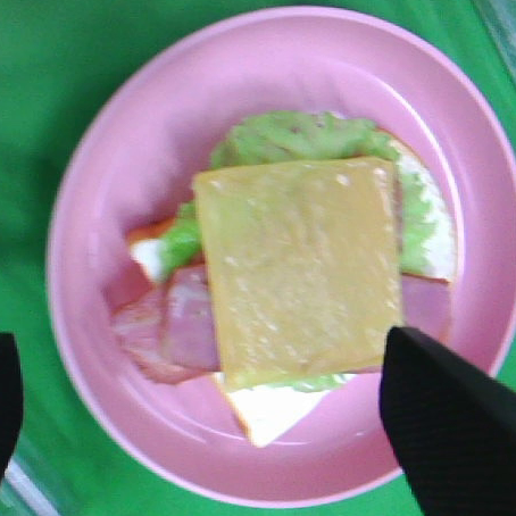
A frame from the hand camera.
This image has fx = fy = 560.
Input: How much space is there between your fingertips and the cheese at (x=305, y=269)? In centimetres, please.
Output: 11.5 centimeters
